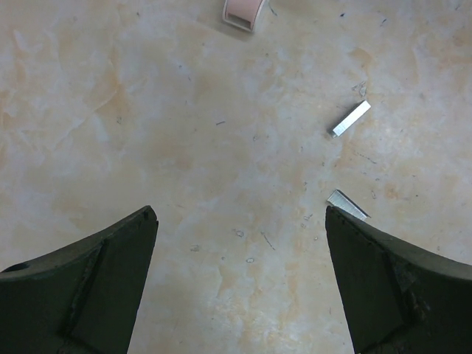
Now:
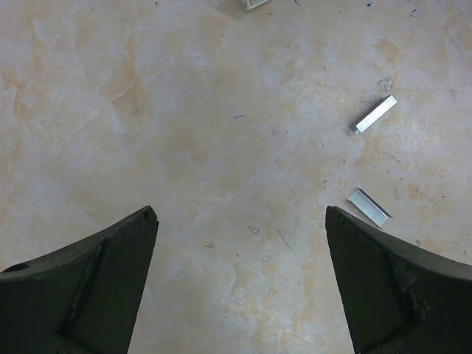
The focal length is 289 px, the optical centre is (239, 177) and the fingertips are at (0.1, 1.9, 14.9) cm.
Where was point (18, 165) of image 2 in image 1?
[1, 174]
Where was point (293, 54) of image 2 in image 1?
[272, 62]
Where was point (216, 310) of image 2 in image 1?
[203, 312]
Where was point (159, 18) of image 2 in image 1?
[141, 28]
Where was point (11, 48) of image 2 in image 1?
out of view
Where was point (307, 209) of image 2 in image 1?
[289, 211]
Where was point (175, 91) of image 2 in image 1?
[158, 98]
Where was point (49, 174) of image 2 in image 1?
[33, 183]
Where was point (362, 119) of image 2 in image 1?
[339, 124]
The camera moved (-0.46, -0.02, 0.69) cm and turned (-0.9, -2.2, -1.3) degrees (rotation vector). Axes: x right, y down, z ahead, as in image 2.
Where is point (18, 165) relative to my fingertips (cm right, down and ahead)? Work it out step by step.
Match in image 1: (1, 174)
Lens distortion: small
Without the rotation = (1, 174) rotated by (0.9, 2.2, 1.3) degrees = (19, 164)
Shift in x = 19 − 18 = 1 px, too small to triangulate
Depth by eye ≈ 23.7 cm
Right of the camera ≈ -18.4 cm
Down from the camera ≈ -1.0 cm
Offset = (right, down, depth) − fingertips = (-18.4, -1.0, 23.7) − (0.1, 1.9, 14.9) = (-18.5, -2.9, 8.8) cm
If I closed now, would that point be between the fingertips? no
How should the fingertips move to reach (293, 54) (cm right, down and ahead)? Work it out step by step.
Match in image 1: (272, 62)
Lens distortion: small
Without the rotation = (272, 62) rotated by (0.9, 2.2, 1.3) degrees = (286, 57)
Shift in x = 286 − 293 = -7 px, too small to triangulate
Depth by eye ≈ 22.4 cm
Right of the camera = (x − centre x) × depth / focal length = (293 − 239) × 22.4 / 289 = 4.2 cm
Down from the camera = (y − centre y) × depth / focal length = (54 − 177) × 22.4 / 289 = -9.5 cm
Offset = (right, down, depth) − fingertips = (4.2, -9.5, 22.4) − (0.1, 1.9, 14.9) = (4.1, -11.4, 7.5) cm
If I closed now, would that point be between the fingertips? no
